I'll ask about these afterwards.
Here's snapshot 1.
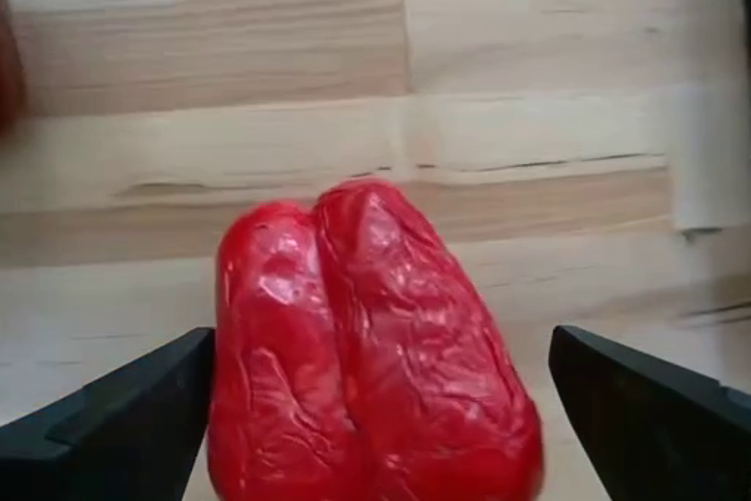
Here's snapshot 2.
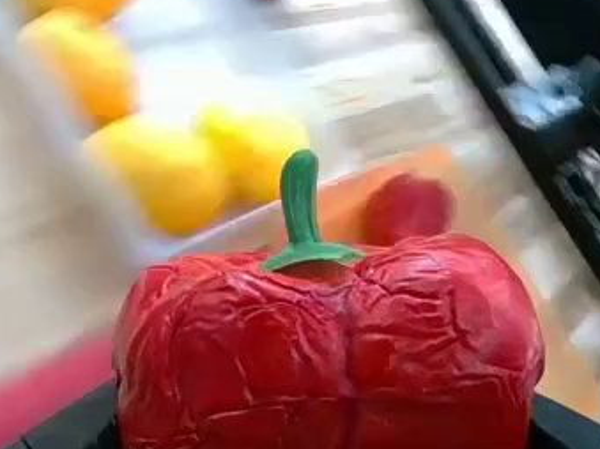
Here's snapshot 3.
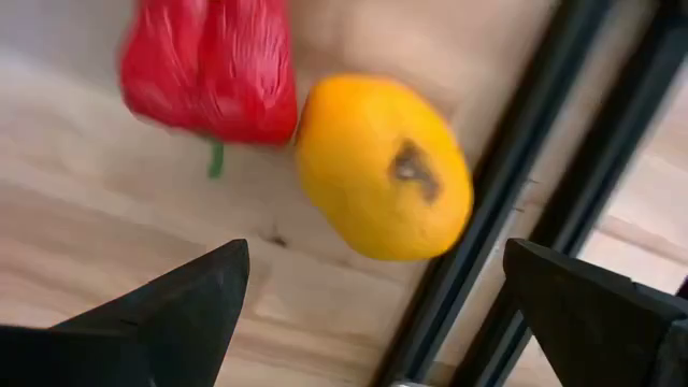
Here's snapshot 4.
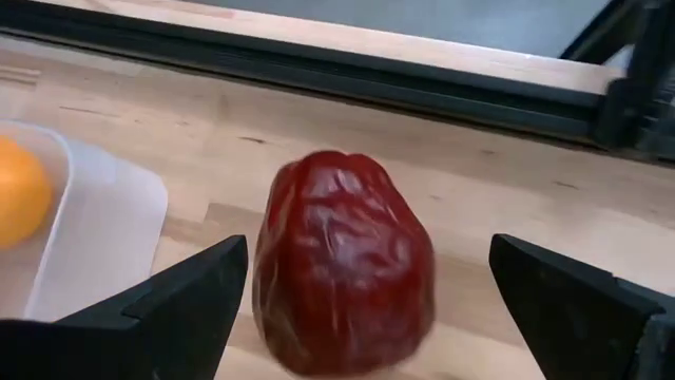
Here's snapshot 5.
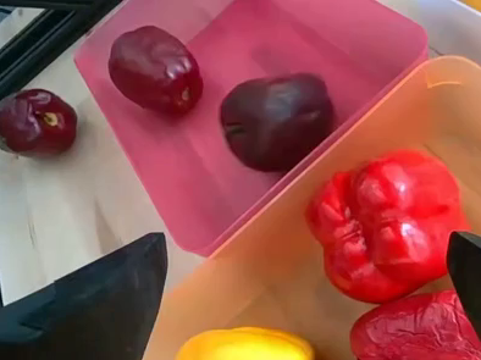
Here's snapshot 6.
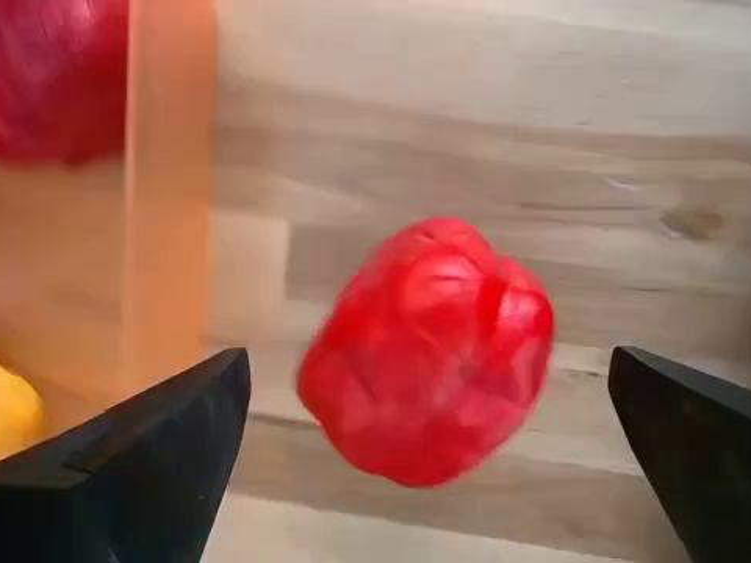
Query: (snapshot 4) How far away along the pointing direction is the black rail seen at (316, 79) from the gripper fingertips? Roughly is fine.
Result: 10 centimetres
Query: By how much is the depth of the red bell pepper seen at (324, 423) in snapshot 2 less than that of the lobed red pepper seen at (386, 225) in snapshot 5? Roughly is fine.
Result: 10 centimetres
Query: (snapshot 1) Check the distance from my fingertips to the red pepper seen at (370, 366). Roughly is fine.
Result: 2 centimetres
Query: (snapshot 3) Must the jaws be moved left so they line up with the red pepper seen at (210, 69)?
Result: yes
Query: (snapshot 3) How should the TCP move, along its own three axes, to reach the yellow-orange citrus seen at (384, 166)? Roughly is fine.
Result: right: 0 centimetres, up: 2 centimetres, forward: 3 centimetres
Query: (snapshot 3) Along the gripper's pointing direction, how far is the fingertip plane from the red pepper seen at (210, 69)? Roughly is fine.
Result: 2 centimetres
